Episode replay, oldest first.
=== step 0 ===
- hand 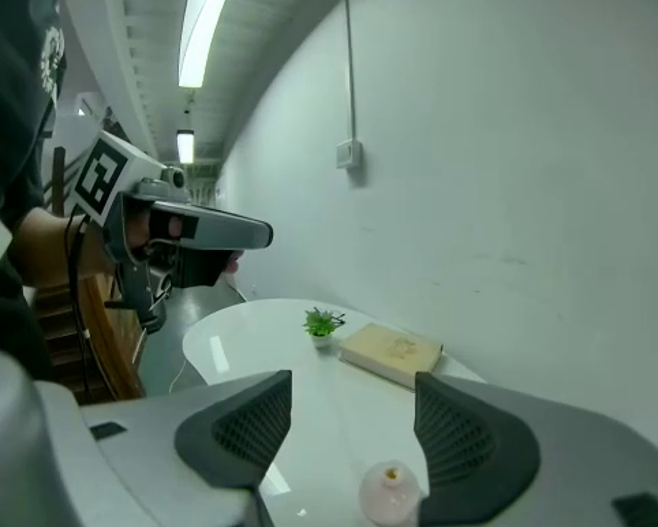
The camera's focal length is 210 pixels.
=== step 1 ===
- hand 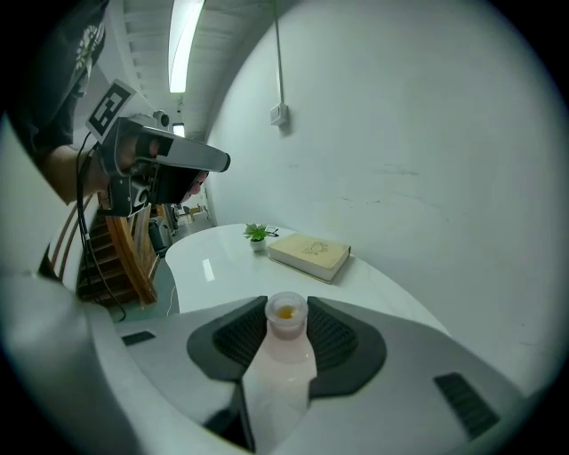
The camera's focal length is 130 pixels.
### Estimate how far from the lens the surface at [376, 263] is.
15.2 inches.

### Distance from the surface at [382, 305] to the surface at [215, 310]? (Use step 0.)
116.1 inches.

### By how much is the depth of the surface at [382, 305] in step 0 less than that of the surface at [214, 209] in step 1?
98.2 inches.

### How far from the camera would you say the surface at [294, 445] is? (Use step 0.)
11.2 inches.

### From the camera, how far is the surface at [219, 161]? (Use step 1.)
5.0 inches.

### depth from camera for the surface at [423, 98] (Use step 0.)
17.5 inches.

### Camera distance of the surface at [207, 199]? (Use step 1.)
143.7 inches.

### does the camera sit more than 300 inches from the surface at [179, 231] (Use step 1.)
Nope.

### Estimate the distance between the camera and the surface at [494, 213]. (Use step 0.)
14.4 inches.

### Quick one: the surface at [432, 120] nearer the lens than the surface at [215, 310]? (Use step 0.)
Yep.

